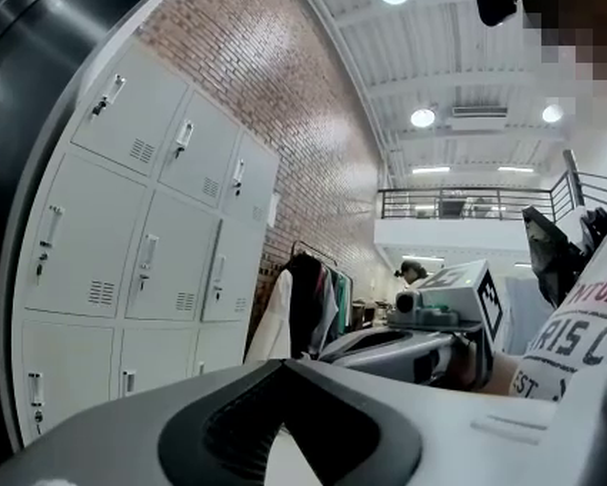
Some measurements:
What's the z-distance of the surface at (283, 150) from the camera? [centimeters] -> about 200.5 centimeters
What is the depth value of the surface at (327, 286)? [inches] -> about 66.4 inches
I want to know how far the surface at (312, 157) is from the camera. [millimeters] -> about 2510 millimeters
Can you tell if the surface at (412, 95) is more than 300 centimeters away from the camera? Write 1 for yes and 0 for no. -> 1
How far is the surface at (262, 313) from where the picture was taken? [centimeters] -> about 166.2 centimeters
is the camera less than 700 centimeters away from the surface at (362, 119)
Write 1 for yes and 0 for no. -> 1
